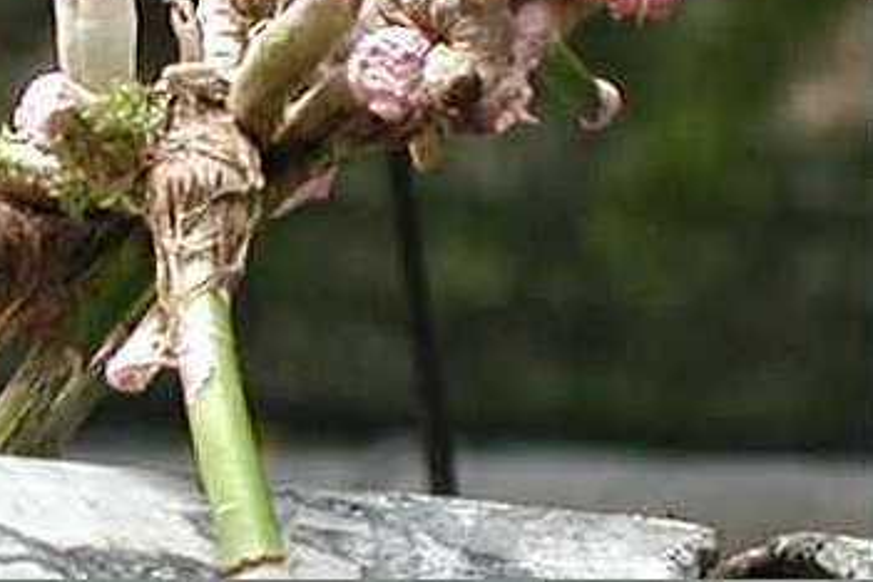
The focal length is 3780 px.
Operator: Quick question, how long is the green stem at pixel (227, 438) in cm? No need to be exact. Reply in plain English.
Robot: The longest side of the green stem at pixel (227, 438) is approximately 4cm.
